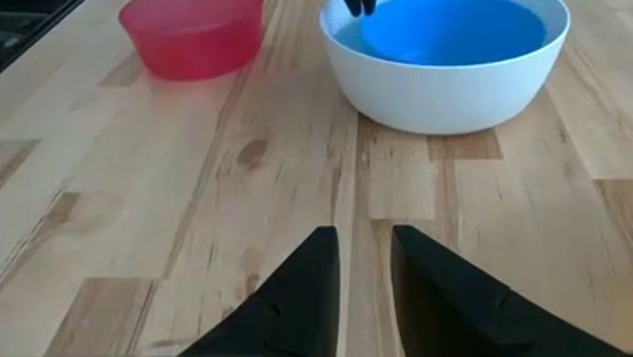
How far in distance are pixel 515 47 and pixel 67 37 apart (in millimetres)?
424

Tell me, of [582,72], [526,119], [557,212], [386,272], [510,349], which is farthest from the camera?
[582,72]

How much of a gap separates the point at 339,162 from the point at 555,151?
132 millimetres

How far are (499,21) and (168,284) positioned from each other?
28.8 centimetres

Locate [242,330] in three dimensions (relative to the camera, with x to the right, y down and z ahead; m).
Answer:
(-0.009, 0.018, 0.064)

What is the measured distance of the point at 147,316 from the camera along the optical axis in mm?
247

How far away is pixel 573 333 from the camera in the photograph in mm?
63

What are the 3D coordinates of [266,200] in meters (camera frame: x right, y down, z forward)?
(-0.029, 0.013, 0.302)

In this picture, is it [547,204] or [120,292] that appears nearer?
[120,292]

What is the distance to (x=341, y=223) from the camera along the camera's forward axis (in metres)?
0.283

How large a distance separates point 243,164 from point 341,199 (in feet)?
0.236

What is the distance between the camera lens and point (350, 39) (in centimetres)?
37.6

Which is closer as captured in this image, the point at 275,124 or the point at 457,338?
the point at 457,338

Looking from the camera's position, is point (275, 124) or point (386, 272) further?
point (275, 124)

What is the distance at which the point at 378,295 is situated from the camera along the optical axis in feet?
0.804

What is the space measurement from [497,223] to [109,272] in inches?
8.03

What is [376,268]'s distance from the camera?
257mm

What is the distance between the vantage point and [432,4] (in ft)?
1.286

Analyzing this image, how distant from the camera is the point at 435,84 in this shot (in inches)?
11.49

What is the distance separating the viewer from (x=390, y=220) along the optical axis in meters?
0.282

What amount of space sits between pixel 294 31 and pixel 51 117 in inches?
8.77

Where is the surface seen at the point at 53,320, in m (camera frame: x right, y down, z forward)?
(-0.126, 0.068, 0.249)

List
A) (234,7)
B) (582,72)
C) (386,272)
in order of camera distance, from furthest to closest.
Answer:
1. (234,7)
2. (582,72)
3. (386,272)
